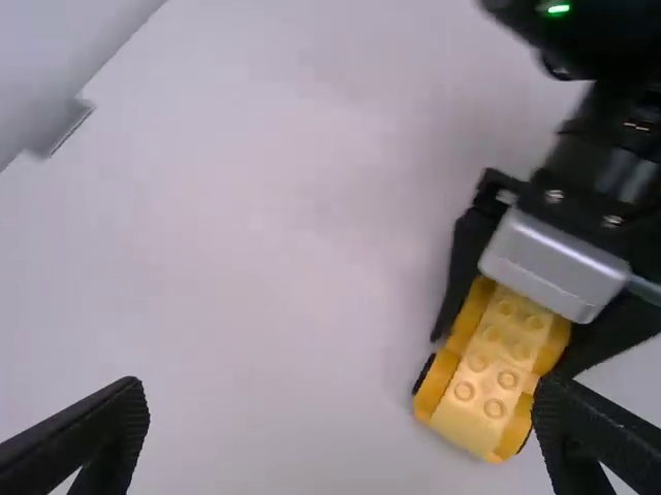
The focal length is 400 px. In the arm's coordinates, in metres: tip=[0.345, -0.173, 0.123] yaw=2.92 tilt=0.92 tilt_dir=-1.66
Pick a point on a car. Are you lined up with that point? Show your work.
Car: at (495, 376)
Going straight down, the gripper lands at: (386, 426)
Offset right in the picture ≈ 0.058 m
Offset up in the picture ≈ 0.021 m
Picture right, in the arm's axes = (cos(yaw), sin(yaw)) = (cos(2.92), sin(2.92)) = (-0.976, 0.220)
Picture up, in the arm's axes = (-sin(yaw), cos(yaw)) = (-0.220, -0.976)
Move = offset right × picture right + offset up × picture up = 0.058 × (-0.976, 0.220) + 0.021 × (-0.220, -0.976) = (-0.061, -0.008) m
New position = tip + move = (0.345, -0.173) + (-0.061, -0.008) = (0.284, -0.181) m
Distance to move = √((-0.061)² + (-0.008)²) = 0.062 m
Lined up (within 0.02 m)? 0.062 ≥ 0.02, so no
